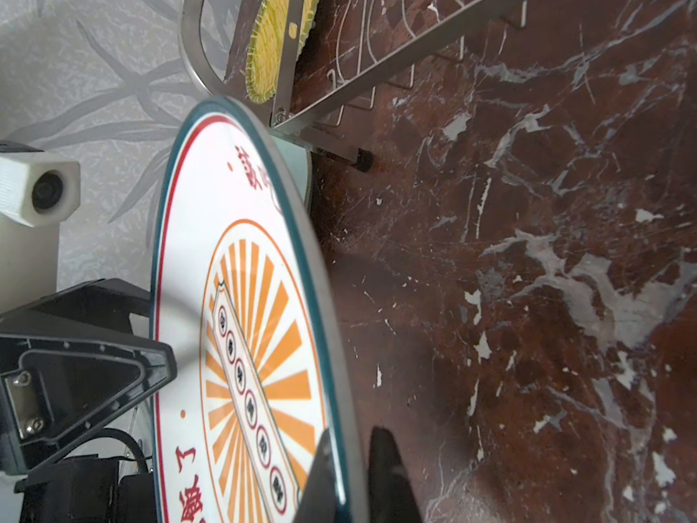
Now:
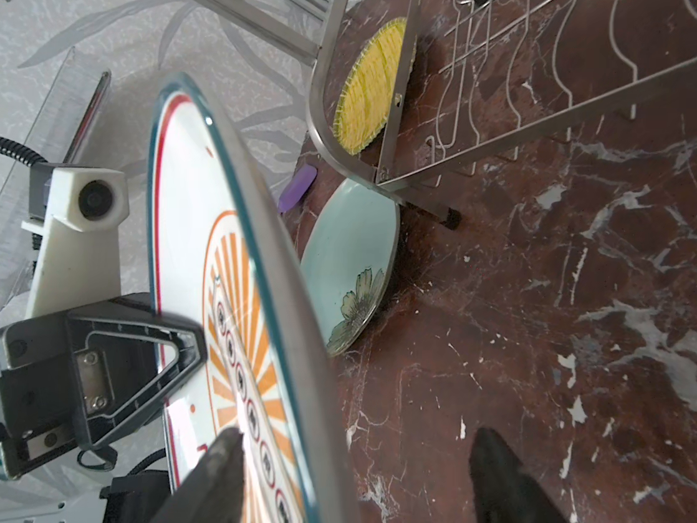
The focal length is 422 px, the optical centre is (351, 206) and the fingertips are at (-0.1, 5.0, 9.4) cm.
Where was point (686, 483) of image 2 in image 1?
[581, 408]
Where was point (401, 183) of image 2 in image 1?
[297, 122]
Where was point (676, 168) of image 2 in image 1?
[574, 83]
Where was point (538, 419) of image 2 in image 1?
[447, 359]
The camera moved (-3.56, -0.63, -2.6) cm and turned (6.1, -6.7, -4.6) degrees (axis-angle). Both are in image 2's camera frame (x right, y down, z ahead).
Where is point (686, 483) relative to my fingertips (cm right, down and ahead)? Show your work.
In image 1: (581, 408)
Lens distortion: small
Corrected for the turn = (581, 408) rotated by (-6.1, 6.7, 4.6) degrees = (646, 508)
Shift in x = 646 - 686 = -40 px
Pixels from centre = 646 - 351 = 295 px
Depth = (focal length × move right - pixels from centre × move ahead) / shift = (422 × (-3.56) - 295 × (-2.6)) / (-40) = (-1502.32 - (-767)) / (-40) = -735.32 / (-40) = 18.4 cm
Right of the camera ≈ 14.7 cm
Down from the camera ≈ 11.4 cm
From the fingertips = (right, down, depth) - fingertips = (14.7, 11.4, 18.4) - (-0.1, 5.0, 9.4) = (14.8, 6.4, 9.0) cm
If I closed now, would that point be between the fingertips? no
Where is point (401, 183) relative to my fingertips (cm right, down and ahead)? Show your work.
In image 1: (297, 122)
Lens distortion: small
Corrected for the turn = (297, 122) rotated by (-6.1, 6.7, 4.6) degrees = (352, 166)
Shift in x = 352 - 401 = -49 px
Pixels from centre = 352 - 351 = 1 px
Depth = (focal length × move right - pixels from centre × move ahead) / shift = (422 × (-3.56) - 1 × (-2.6)) / (-49) = (-1502.32 - (-2.6)) / (-49) = -1499.72 / (-49) = 30.6 cm
Right of the camera = (x - centre x) × depth / focal length = (401 - 351) × 30.6 / 422 = 3.6 cm
Down from the camera = (y - centre y) × depth / focal length = (183 - 206) × 30.6 / 422 = -1.7 cm
From the fingertips = (right, down, depth) - fingertips = (3.6, -1.7, 30.6) - (-0.1, 5.0, 9.4) = (3.7, -6.7, 21.2) cm
If I closed now, would that point be between the fingertips? no
